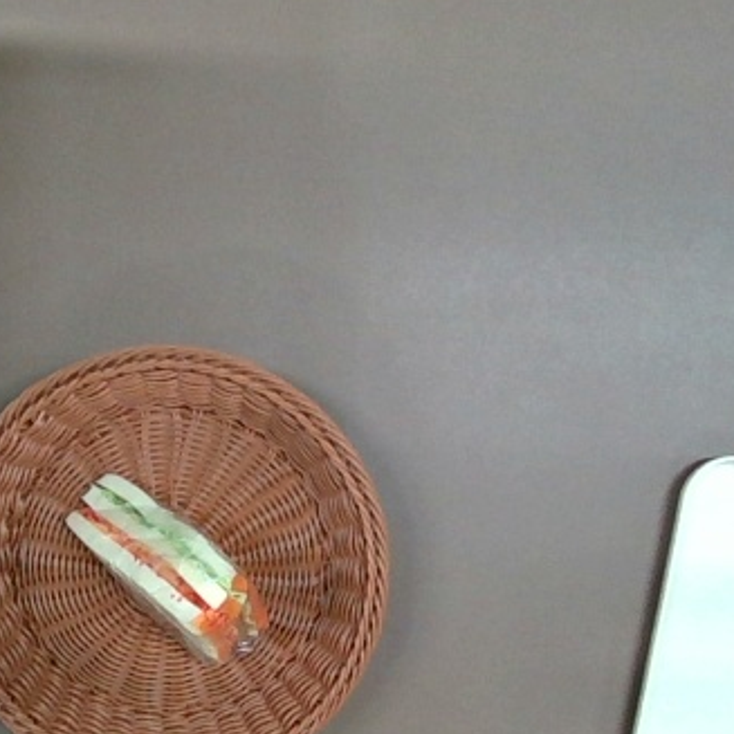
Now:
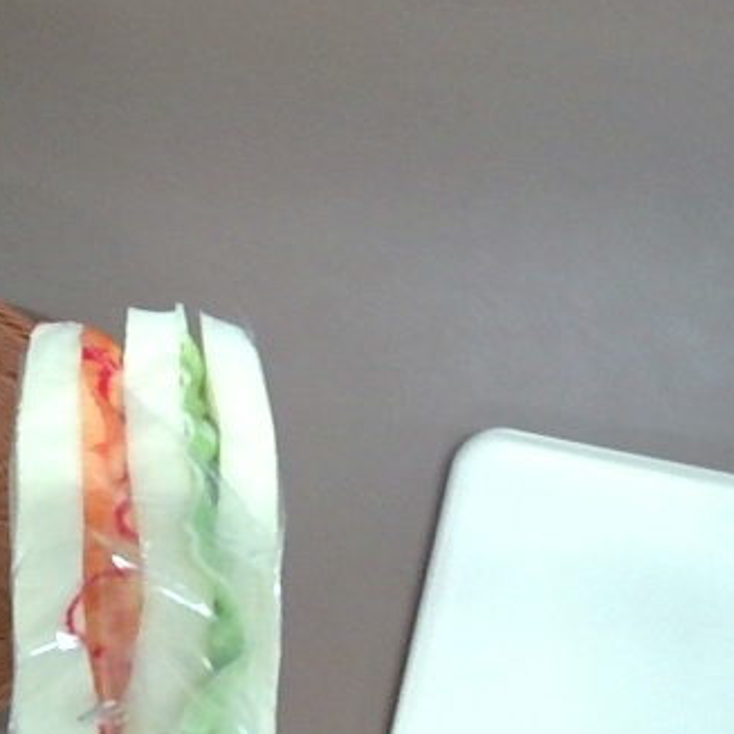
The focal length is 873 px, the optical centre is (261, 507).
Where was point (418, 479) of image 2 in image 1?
[646, 507]
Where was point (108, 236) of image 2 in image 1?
[342, 294]
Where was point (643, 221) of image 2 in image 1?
out of view
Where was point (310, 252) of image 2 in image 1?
[538, 297]
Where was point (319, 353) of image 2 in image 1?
[549, 394]
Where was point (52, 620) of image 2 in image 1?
moved
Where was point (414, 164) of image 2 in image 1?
[633, 207]
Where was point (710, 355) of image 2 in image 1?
out of view
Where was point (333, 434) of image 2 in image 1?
[564, 470]
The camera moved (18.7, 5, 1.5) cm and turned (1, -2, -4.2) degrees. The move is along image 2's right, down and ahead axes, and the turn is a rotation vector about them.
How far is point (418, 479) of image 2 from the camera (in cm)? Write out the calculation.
In image 1: (646, 507)
Lens distortion: small
Corrected for the turn = (646, 507) rotated by (-1, 2, 4.2) degrees = (682, 552)
Shift in x = 682 − 418 = 264 px
Pixels from centre = 682 − 261 = 421 px
Depth = (focal length × move right − pixels from centre × move ahead) / shift = (873 × 18.7 − 421 × 1.5) / 264 = (16325.1 − 631.5) / 264 = 15693.6 / 264 = 59.4 cm
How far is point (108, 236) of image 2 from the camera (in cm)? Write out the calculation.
In image 1: (342, 294)
Lens distortion: small
Corrected for the turn = (342, 294) rotated by (-1, 2, 4.2) degrees = (387, 317)
Shift in x = 387 − 108 = 279 px
Pixels from centre = 387 − 261 = 126 px
Depth = (focal length × move right − pixels from centre × move ahead) / shift = (873 × 18.7 − 126 × 1.5) / 279 = (16325.1 − 189) / 279 = 16136.1 / 279 = 57.8 cm
